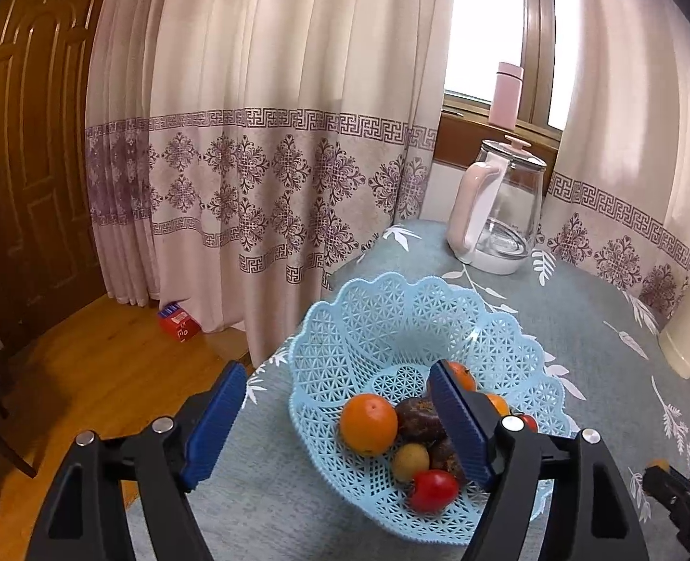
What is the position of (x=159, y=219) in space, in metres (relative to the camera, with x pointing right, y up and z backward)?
(-0.692, 0.232, -0.935)

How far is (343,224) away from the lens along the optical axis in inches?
27.42

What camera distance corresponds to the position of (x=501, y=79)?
46.8cm

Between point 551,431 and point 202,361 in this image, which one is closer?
point 551,431

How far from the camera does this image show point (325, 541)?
12.2cm

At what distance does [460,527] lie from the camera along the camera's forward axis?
11.2 cm

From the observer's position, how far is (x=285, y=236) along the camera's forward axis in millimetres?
777

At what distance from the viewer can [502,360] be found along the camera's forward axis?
0.24 m

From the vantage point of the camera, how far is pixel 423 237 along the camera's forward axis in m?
0.47

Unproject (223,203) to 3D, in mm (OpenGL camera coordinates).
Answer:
(-381, 245, -864)

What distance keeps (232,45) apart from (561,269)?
999 millimetres

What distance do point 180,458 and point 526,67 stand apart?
0.91 metres

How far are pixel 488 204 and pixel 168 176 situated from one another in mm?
1012

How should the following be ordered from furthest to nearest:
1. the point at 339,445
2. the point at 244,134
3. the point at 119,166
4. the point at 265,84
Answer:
1. the point at 119,166
2. the point at 244,134
3. the point at 265,84
4. the point at 339,445

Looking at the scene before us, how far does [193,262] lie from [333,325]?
1.00 meters

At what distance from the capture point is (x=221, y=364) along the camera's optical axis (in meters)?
1.08

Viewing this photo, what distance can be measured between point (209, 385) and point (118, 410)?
15.70 inches

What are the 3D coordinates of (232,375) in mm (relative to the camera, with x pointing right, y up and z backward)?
(-41, -34, -98)

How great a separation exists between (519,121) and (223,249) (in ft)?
3.18

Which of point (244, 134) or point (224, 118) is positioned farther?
point (224, 118)

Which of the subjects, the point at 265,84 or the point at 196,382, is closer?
the point at 265,84

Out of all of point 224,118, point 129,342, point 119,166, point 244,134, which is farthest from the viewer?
point 129,342

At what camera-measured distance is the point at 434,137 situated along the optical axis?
0.57 m
